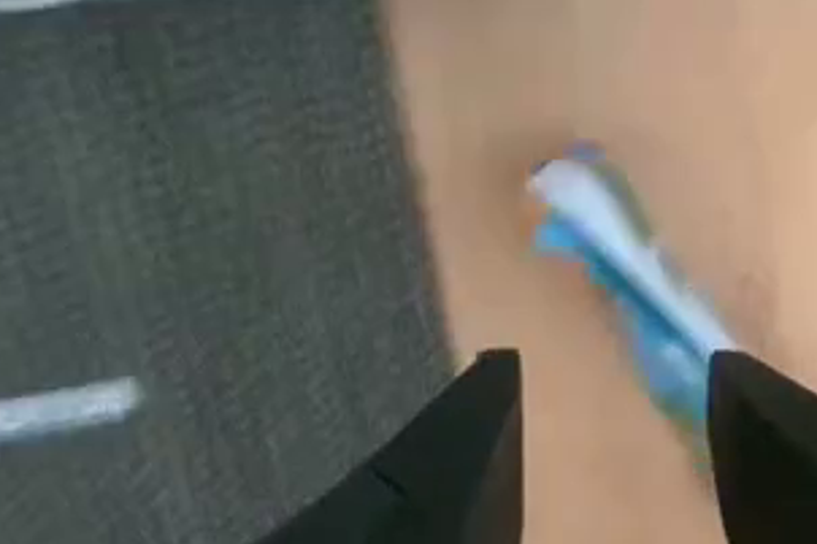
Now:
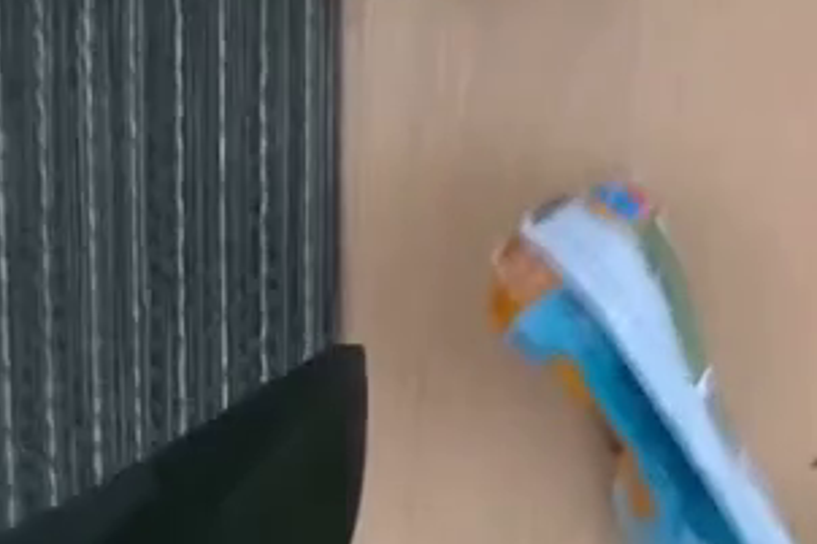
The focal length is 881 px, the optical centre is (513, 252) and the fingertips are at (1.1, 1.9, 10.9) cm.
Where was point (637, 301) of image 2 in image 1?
[602, 209]
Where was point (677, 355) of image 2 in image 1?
[633, 233]
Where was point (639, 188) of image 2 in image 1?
[594, 141]
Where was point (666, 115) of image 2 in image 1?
[604, 91]
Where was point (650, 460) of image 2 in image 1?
[625, 300]
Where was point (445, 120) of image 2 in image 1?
[470, 123]
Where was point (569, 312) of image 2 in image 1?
[562, 225]
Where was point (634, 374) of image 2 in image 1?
[604, 255]
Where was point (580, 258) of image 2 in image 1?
[562, 192]
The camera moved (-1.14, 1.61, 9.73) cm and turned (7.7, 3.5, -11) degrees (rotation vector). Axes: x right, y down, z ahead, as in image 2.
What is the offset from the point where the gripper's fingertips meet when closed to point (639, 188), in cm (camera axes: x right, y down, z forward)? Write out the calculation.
In image 1: (594, 141)
Lens distortion: small
Corrected for the turn = (594, 141) rotated by (-7.7, -3.5, 11) degrees = (548, 272)
Disparity in x = 548 - 639 = -91 px
Pixels from centre = 548 - 513 = 35 px
Depth = (focal length * move right - pixels from centre * move ahead) / disparity = (881 * (-1.14) - 35 * 9.73) / (-91) = (-1004.34 - 340.55) / (-91) = -1344.89 / (-91) = 14.8 cm
Right of the camera = (x - centre x) * depth / focal length = (639 - 513) * 14.8 / 881 = 2.1 cm
Down from the camera = (y - centre y) * depth / focal length = (188 - 252) * 14.8 / 881 = -1.1 cm
From the fingertips = (right, down, depth) - fingertips = (2.1, -1.1, 14.8) - (1.1, 1.9, 10.9) = (1.0, -3.0, 3.9) cm
Is that point where the fingertips would close? no
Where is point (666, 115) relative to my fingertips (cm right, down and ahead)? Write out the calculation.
In image 1: (604, 91)
Lens distortion: small
Corrected for the turn = (604, 91) rotated by (-7.7, -3.5, 11) degrees = (566, 226)
Disparity in y = 226 - 115 = 111 px
Pixels from centre = 226 - 252 = -26 px
Depth = (focal length * move down - pixels from centre * move ahead) / disparity = (881 * 1.61 - (-26) * 9.73) / 111 = (1418.41 - (-252.98)) / 111 = 1671.39 / 111 = 15.1 cm
Right of the camera = (x - centre x) * depth / focal length = (666 - 513) * 15.1 / 881 = 2.6 cm
Down from the camera = (y - centre y) * depth / focal length = (115 - 252) * 15.1 / 881 = -2.3 cm
From the fingertips = (right, down, depth) - fingertips = (2.6, -2.3, 15.1) - (1.1, 1.9, 10.9) = (1.5, -4.2, 4.2) cm
Is that point where the fingertips would close? no
